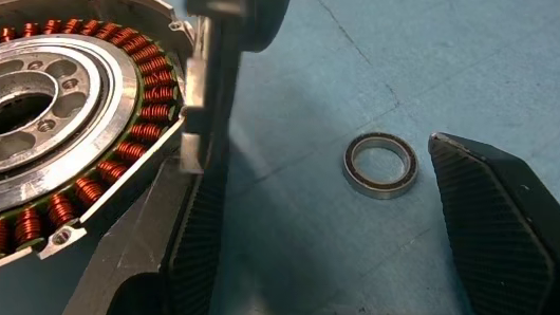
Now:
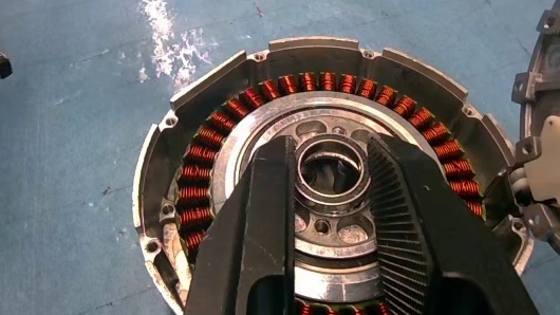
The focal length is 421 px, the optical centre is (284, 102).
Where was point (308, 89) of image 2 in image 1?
[25, 36]
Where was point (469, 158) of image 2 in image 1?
[178, 70]
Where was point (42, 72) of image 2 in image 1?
out of view
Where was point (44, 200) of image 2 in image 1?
out of view
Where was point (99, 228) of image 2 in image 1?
out of view
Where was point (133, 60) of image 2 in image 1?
out of view
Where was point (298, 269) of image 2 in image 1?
out of view
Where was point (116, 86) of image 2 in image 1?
out of view
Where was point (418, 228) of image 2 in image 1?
on the gripper
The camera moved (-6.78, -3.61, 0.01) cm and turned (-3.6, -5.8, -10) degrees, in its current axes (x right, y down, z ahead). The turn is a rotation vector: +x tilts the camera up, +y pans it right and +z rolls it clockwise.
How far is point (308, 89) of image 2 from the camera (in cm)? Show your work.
In image 1: (25, 36)
Lens distortion: small
With the camera's turn undone = (25, 36) rotated by (3.6, 5.8, 10) degrees = (94, -26)
Shift in x = 94 − 308 = -214 px
Pixels from centre = 94 − 284 = -190 px
Depth = (focal length × move right − pixels from centre × move ahead) / shift = (421 × (-6.78) − (-190) × 0.01) / (-214) = (-2854.38 − (-1.9)) / (-214) = -2852.48 / (-214) = 13.3 cm
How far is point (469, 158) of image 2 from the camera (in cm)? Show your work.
In image 1: (178, 70)
Lens distortion: small
With the camera's turn undone = (178, 70) rotated by (3.6, 5.8, 10) degrees = (231, 30)
Shift in x = 231 − 469 = -238 px
Pixels from centre = 231 − 284 = -53 px
Depth = (focal length × move right − pixels from centre × move ahead) / shift = (421 × (-6.78) − (-53) × 0.01) / (-238) = (-2854.38 − (-0.53)) / (-238) = -2853.85 / (-238) = 12.0 cm
